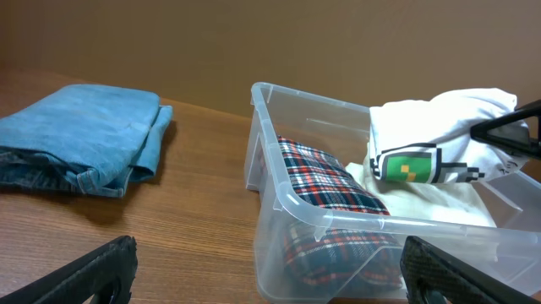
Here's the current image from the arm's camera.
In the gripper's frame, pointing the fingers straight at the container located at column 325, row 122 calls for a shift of 3.4 inches to the right and 3.1 inches down.
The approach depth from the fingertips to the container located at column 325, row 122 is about 13.7 inches.
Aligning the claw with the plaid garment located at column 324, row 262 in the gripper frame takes 1.7 inches to the right and 4.3 inches down.
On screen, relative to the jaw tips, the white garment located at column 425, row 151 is higher.
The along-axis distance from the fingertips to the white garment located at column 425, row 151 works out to 9.3 inches.
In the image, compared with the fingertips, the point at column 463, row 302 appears lower.
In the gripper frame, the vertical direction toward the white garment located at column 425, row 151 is down.
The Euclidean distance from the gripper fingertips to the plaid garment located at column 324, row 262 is 5.9 inches.
